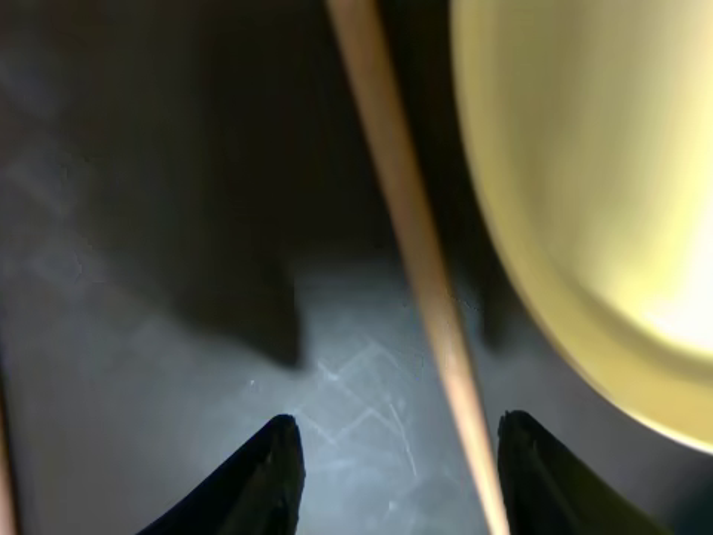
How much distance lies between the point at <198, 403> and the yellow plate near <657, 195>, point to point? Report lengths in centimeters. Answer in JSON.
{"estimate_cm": 10.7}

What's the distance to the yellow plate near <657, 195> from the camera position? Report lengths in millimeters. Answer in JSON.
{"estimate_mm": 92}

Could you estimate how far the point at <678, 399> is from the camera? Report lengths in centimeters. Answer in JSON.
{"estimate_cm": 9.7}

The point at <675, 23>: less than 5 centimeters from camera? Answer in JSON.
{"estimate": false}

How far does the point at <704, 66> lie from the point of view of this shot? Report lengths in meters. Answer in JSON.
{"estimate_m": 0.084}

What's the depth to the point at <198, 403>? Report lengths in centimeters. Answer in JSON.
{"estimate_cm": 10.9}

